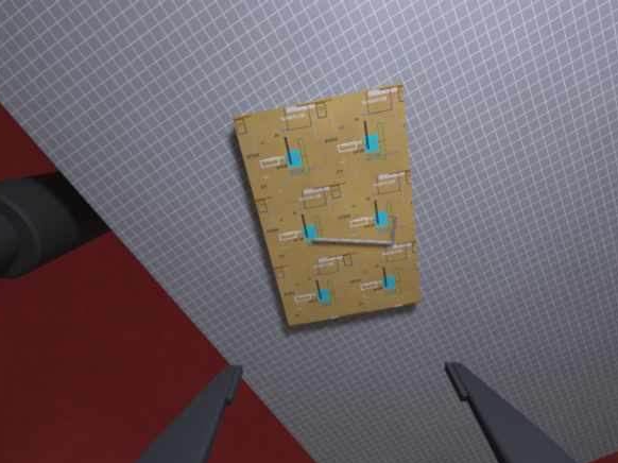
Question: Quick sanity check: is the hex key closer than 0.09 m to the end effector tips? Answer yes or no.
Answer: No.

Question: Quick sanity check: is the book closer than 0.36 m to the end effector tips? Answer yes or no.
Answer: Yes.

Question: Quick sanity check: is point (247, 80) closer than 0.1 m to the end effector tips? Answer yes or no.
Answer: No.

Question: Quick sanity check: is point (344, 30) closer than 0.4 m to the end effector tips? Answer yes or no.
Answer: Yes.

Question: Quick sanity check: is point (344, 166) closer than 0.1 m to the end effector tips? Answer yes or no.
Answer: No.

